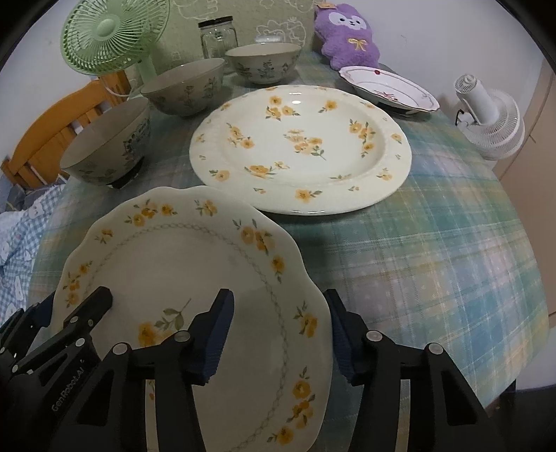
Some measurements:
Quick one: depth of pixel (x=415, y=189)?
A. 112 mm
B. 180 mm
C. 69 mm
B. 180 mm

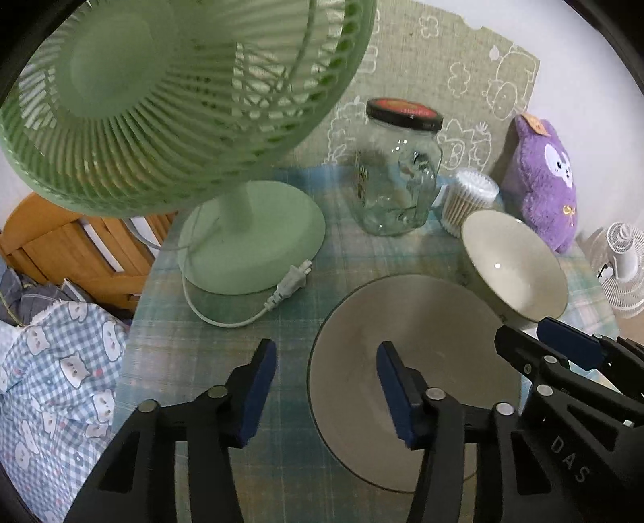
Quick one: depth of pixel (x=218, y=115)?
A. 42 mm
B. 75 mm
B. 75 mm

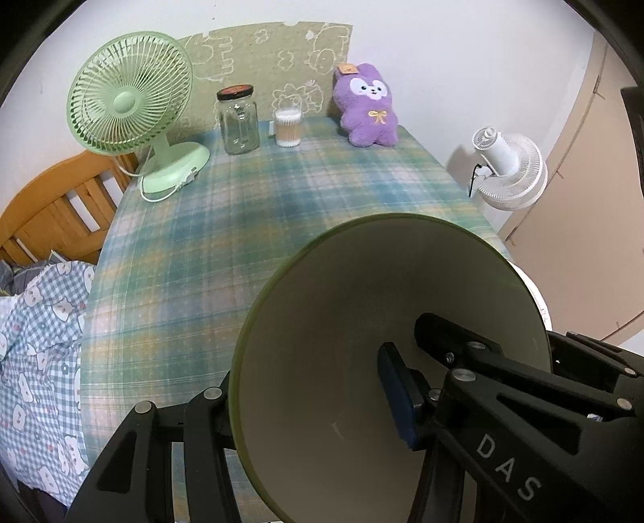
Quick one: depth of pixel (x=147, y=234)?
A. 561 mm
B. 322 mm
B. 322 mm

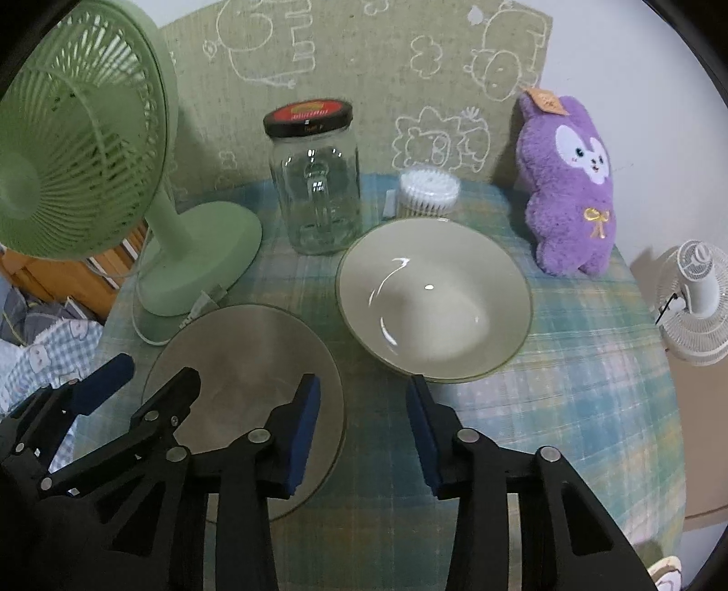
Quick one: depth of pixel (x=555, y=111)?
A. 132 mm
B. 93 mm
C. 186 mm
C. 186 mm

